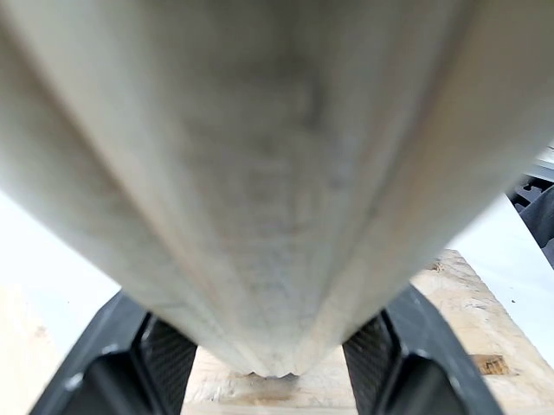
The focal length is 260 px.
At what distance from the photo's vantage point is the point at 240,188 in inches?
1.47

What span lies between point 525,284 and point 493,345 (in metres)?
0.228

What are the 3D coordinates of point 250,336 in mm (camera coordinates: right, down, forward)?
(-7, 29, 67)

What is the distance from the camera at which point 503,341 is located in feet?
0.414

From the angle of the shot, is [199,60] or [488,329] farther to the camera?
[488,329]

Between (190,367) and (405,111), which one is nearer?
(405,111)

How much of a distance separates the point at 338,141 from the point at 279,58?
12mm

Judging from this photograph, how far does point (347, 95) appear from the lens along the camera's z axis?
0.031 m

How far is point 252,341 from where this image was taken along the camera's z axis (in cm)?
6.9

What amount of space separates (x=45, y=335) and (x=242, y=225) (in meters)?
0.148

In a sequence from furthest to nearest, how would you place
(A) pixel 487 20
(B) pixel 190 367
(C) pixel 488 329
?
(C) pixel 488 329, (B) pixel 190 367, (A) pixel 487 20

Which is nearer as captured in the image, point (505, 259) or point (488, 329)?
point (488, 329)

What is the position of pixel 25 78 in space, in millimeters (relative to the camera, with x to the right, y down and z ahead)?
(-29, -16, 30)

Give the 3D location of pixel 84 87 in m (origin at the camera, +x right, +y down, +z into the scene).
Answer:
(-0.022, -0.016, 0.031)

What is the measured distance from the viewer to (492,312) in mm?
138

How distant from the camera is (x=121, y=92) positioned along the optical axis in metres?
0.030

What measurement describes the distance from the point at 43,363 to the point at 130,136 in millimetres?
148

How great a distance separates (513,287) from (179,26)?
0.369 m

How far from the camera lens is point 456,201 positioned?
0.133ft

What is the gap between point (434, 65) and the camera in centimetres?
3.0

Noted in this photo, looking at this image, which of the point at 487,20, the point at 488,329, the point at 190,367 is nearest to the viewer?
the point at 487,20

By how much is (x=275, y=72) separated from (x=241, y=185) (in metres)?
0.015

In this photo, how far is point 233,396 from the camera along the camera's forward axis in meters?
0.098
